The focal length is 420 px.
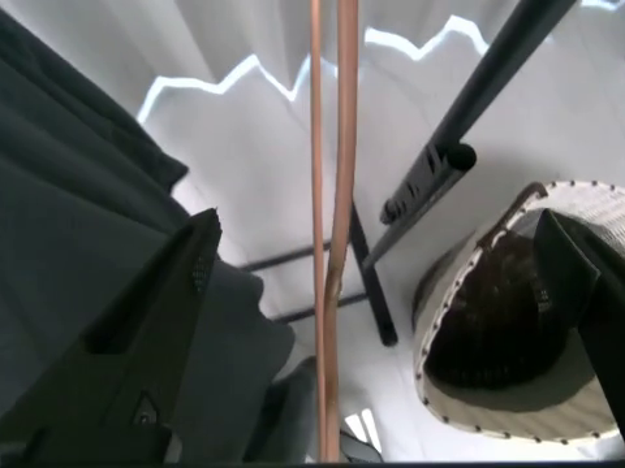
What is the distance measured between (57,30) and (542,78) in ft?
3.892

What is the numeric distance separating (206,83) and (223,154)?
0.190 metres

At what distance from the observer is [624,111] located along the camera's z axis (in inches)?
45.06

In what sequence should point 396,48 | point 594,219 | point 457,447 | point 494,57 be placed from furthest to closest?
point 396,48 → point 457,447 → point 594,219 → point 494,57

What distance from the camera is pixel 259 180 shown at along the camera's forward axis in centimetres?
108.4

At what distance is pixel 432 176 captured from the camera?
1.180ft

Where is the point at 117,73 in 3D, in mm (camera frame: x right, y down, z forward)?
(-433, -360, 969)

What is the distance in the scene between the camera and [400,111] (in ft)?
3.743

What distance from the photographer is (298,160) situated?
1.097 m

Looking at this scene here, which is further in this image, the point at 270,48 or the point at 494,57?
the point at 270,48

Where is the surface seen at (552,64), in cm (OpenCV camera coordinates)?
(70.1, -49.7, 116.5)

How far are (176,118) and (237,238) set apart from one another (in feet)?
1.152

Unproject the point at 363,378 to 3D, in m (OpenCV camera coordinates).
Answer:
(0.123, 0.345, 0.992)

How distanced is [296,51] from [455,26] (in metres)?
0.466

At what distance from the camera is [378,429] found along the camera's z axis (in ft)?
3.217

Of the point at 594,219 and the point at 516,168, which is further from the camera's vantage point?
the point at 516,168

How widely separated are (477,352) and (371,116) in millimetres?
665

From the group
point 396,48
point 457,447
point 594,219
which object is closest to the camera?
point 594,219

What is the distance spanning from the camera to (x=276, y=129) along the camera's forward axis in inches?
43.62

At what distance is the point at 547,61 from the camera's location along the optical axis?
1166mm

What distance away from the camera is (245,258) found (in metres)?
1.053

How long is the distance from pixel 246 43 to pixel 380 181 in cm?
47.2

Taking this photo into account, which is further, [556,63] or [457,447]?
[556,63]
